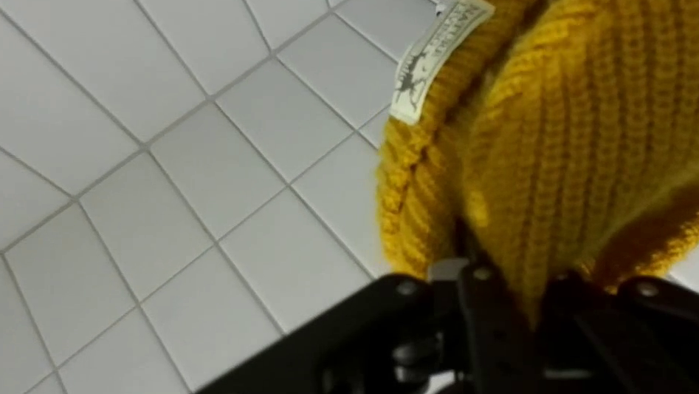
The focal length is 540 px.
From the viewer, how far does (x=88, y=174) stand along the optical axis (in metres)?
0.51

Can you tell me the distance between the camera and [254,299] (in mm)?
430

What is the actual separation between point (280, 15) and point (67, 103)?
200 millimetres

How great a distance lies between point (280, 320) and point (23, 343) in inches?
8.65

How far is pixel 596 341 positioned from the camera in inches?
3.66

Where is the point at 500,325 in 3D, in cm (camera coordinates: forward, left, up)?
(9.8, -2.8, -2.4)

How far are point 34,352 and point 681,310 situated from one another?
487mm

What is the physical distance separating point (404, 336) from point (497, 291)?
0.92 inches

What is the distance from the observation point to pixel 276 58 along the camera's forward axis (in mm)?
545

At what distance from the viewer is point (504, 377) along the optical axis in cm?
8.4

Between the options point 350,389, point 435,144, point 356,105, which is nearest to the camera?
point 350,389

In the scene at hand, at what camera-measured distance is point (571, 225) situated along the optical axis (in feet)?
0.41

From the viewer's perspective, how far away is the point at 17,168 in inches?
18.54

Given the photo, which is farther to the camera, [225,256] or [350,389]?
[225,256]

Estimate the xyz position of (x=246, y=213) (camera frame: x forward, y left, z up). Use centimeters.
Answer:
(46.9, 8.7, -1.4)

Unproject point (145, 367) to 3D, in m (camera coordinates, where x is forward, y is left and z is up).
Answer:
(0.430, 0.156, -0.131)

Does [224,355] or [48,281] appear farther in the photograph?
[48,281]

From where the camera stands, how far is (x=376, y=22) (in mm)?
536

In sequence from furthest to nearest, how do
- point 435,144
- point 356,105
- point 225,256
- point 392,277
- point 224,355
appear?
point 356,105
point 225,256
point 224,355
point 435,144
point 392,277

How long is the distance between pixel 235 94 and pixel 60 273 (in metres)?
0.22

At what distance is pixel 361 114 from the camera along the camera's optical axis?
0.49 m

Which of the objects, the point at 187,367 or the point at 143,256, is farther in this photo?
the point at 143,256

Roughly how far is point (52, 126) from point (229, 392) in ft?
1.45
